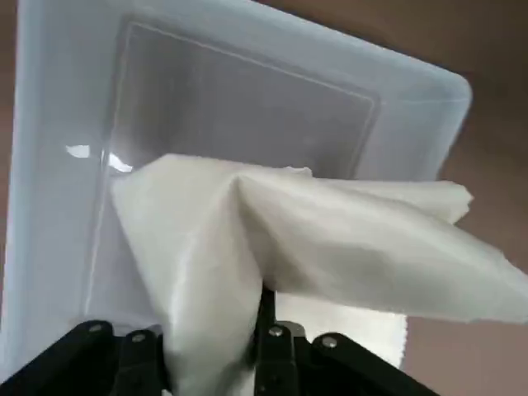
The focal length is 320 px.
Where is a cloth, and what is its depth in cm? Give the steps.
Position in the image: (215, 228)
Edges: (145, 283), (457, 229)
Apparent size = √((457 − 145)² + (283 − 229)²) = 317 px
Real size ≈ 13.4 cm
Depth = focal length × real size / apparent size = 320 × 13.4 / 317 = 13.5 cm
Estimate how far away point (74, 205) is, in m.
0.25
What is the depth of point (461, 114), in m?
0.18
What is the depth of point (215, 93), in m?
0.27
